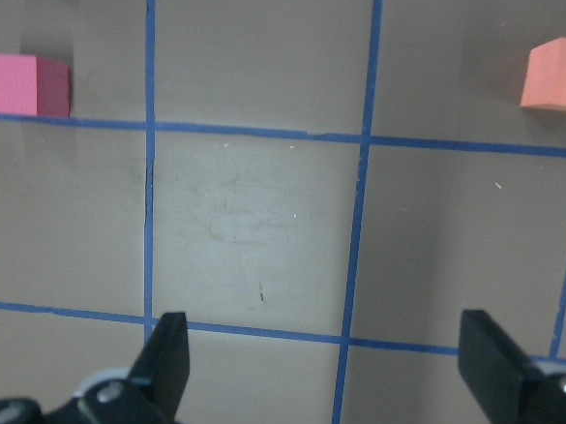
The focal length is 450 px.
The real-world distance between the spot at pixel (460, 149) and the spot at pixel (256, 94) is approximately 23 cm.
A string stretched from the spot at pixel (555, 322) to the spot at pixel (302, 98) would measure 39 cm.
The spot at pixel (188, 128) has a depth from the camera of 51 cm.
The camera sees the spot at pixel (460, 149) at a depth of 49 cm.
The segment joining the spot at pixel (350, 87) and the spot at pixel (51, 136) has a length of 34 cm.
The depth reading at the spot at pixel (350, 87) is 48 cm.
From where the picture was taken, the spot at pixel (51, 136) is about 52 cm away.
